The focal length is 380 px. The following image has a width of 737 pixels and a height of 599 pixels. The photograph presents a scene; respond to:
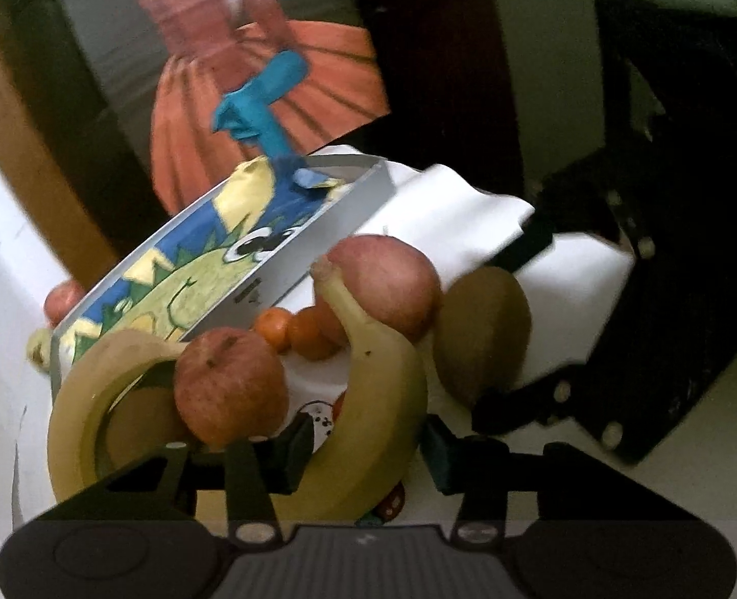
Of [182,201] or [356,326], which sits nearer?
[356,326]

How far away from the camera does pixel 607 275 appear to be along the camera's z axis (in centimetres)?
20.8

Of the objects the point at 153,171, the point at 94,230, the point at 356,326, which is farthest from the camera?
the point at 153,171

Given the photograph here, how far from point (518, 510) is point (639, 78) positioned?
734mm

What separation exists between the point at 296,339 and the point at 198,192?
63.3cm

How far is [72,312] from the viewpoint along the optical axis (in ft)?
1.157

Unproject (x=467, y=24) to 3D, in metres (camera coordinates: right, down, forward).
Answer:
(0.219, -0.624, 0.664)

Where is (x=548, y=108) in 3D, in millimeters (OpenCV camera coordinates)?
(377, -411, 660)

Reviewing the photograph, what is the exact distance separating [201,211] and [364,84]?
0.599 m

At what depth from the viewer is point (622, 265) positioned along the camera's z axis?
0.211 meters

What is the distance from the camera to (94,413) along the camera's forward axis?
174 millimetres

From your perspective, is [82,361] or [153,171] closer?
[82,361]

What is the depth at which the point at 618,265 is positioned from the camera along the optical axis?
0.695 ft

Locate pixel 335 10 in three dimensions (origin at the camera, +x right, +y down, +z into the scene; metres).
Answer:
(-0.073, -0.679, 0.691)

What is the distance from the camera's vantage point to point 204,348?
18.7 centimetres

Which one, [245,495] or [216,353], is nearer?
[245,495]

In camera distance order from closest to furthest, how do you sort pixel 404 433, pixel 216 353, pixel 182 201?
pixel 404 433 → pixel 216 353 → pixel 182 201

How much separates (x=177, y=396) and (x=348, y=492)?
10.3 centimetres

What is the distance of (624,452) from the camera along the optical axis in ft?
0.292

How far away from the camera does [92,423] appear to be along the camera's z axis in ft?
0.561

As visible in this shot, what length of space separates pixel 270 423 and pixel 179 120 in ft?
2.263

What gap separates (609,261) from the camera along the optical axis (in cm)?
21.7

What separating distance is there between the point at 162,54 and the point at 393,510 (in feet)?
2.628
